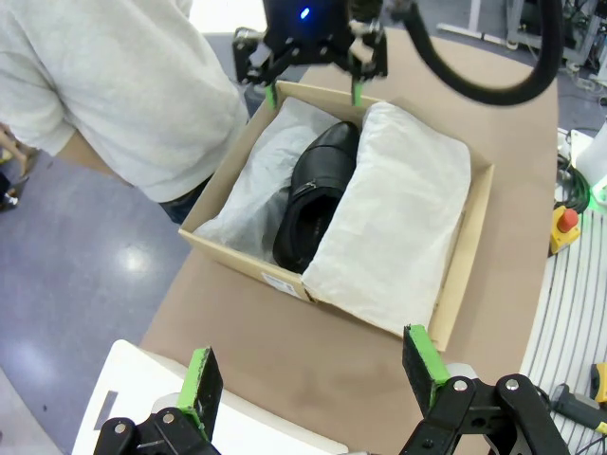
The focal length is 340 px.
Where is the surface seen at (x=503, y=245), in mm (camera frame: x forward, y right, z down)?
(518, 338, 22)

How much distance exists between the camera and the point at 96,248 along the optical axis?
191.8cm

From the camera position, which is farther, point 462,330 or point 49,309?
point 49,309

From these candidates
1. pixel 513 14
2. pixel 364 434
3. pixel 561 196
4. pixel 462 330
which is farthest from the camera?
pixel 513 14

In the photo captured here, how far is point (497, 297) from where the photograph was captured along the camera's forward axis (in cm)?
48.6

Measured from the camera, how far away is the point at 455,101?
65.9 cm

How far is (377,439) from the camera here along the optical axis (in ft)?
1.427

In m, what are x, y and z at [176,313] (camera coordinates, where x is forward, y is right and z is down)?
(0.576, -0.227, 0.143)

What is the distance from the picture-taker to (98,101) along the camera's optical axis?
527mm

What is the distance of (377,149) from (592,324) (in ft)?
1.925

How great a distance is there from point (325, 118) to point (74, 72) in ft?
1.519

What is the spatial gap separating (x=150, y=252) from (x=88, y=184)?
926 mm

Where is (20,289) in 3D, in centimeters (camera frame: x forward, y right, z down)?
(193.0, -212.6, 42.4)

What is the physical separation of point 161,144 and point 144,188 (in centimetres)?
15.6

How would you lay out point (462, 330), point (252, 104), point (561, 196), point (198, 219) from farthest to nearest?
point (252, 104) > point (561, 196) > point (198, 219) > point (462, 330)

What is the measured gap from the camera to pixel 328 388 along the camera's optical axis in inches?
18.95

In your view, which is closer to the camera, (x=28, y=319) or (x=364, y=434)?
(x=364, y=434)

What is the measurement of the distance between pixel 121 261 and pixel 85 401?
867 mm

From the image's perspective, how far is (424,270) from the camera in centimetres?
49.7

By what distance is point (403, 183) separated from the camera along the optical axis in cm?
50.4

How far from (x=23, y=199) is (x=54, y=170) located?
0.448 m

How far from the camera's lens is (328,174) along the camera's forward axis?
515mm
